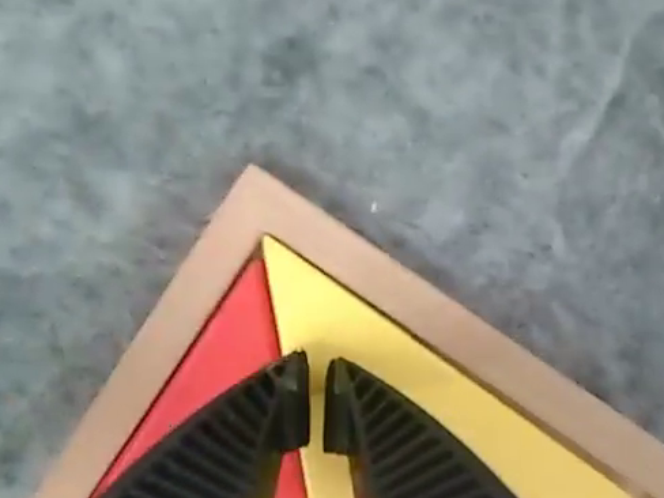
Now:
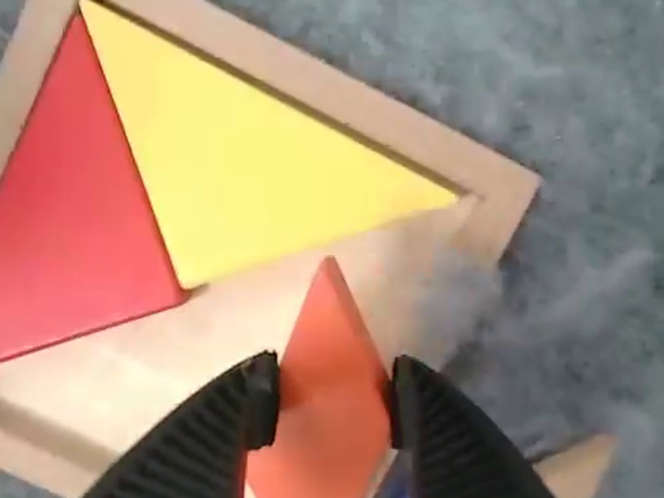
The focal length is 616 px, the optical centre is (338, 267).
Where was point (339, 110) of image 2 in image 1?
[522, 394]
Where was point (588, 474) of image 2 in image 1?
out of view
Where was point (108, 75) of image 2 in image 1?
[280, 328]
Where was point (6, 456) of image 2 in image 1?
out of view
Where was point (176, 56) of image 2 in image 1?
[356, 318]
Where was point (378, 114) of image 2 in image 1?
[564, 404]
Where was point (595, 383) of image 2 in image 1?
out of view
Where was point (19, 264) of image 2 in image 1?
out of view
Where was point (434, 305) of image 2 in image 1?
out of view
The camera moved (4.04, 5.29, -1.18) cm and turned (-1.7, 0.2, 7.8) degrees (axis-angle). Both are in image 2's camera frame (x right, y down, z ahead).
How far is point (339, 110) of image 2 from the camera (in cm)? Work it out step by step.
In image 1: (522, 394)
Lens distortion: small
Without the rotation = (522, 394) rotated by (1.7, -0.2, -7.8) degrees = (533, 349)
Shift in y = 349 − 110 = 239 px
Pixels from centre = 349 − 267 = 82 px
Depth = (focal length × move down − pixels from centre × move ahead) ÷ shift = (616 × 5.29 − 82 × (-1.18)) ÷ 239 = (3258.64 − (-96.76)) ÷ 239 = 3355.4 ÷ 239 = 14.0 cm
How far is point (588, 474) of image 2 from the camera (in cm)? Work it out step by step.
In image 1: out of view, so can't triangulate
Depth by eye ≈ 15.5 cm
